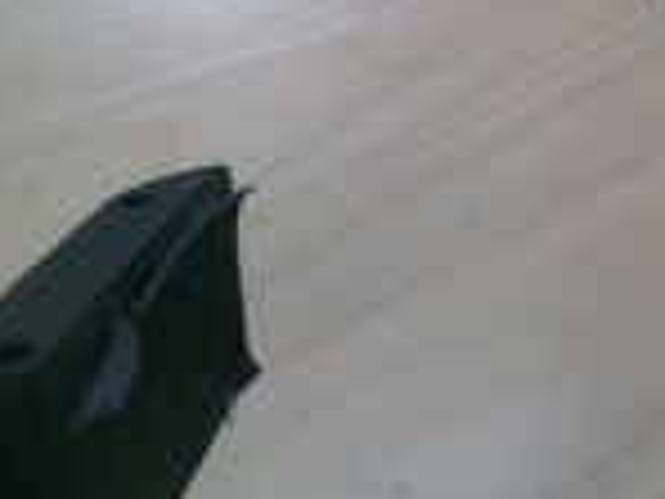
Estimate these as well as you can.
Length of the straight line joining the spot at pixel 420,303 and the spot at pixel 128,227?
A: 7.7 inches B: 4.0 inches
B
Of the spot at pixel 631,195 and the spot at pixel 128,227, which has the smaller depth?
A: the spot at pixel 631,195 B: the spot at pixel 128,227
B
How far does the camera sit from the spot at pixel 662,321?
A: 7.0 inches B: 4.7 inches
A
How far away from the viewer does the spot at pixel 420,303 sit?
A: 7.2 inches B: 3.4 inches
A
